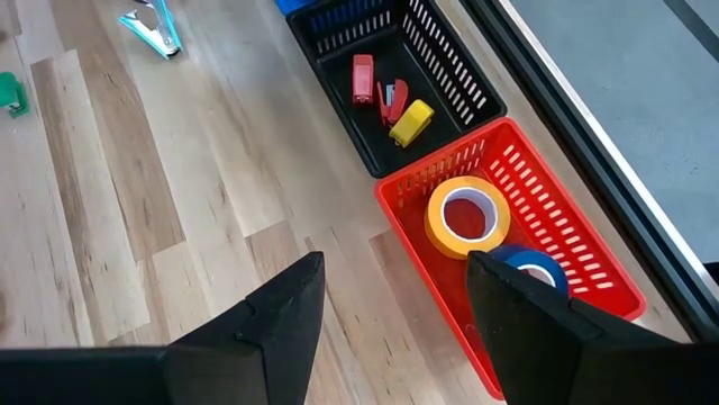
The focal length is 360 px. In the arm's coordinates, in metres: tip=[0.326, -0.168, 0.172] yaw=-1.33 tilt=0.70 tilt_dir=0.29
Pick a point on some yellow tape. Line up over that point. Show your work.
Yellow tape: at (466, 216)
Spot straight below the gripper: (389, 305)
Error right in the image ~ 0.064 m
Error up in the image ~ 0.070 m
Image right, in the arm's axes = (cos(yaw), sin(yaw)) = (cos(-1.33), sin(-1.33)) = (0.238, -0.971)
Image up, in the arm's axes = (-sin(yaw), cos(yaw)) = (0.971, 0.238)
Move = error right * image right + error up * image up = 0.064 * (0.238, -0.971) + 0.070 * (0.971, 0.238) = (0.083, -0.045) m
New position = tip + move = (0.326, -0.168) + (0.083, -0.045) = (0.409, -0.213) m
Distance to move = sqrt(0.083**2 + (-0.045)**2) = 0.094 m
Lined up already (within 0.02 m)? 0.094 >= 0.02, so no
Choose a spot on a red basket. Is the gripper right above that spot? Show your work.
Red basket: at (584, 243)
Spot straight below the gripper: (389, 305)
Error right in the image ~ 0.132 m
Error up in the image ~ 0.037 m
Image right, in the arm's axes = (cos(yaw), sin(yaw)) = (cos(-1.33), sin(-1.33)) = (0.238, -0.971)
Image up, in the arm's axes = (-sin(yaw), cos(yaw)) = (0.971, 0.238)
Move = error right * image right + error up * image up = 0.132 * (0.238, -0.971) + 0.037 * (0.971, 0.238) = (0.067, -0.119) m
New position = tip + move = (0.326, -0.168) + (0.067, -0.119) = (0.393, -0.287) m
Distance to move = sqrt(0.067**2 + (-0.119)**2) = 0.137 m
Lined up (within 0.02 m)? 0.137 >= 0.02, so no
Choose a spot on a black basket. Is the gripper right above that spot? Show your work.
Black basket: at (456, 68)
Spot straight below the gripper: (389, 305)
Error right in the image ~ 0.058 m
Error up in the image ~ 0.183 m
Image right, in the arm's axes = (cos(yaw), sin(yaw)) = (cos(-1.33), sin(-1.33)) = (0.238, -0.971)
Image up, in the arm's axes = (-sin(yaw), cos(yaw)) = (0.971, 0.238)
Move = error right * image right + error up * image up = 0.058 * (0.238, -0.971) + 0.183 * (0.971, 0.238) = (0.191, -0.013) m
New position = tip + move = (0.326, -0.168) + (0.191, -0.013) = (0.517, -0.181) m
Distance to move = sqrt(0.191**2 + (-0.013)**2) = 0.191 m
Lined up (within 0.02 m)? 0.191 >= 0.02, so no
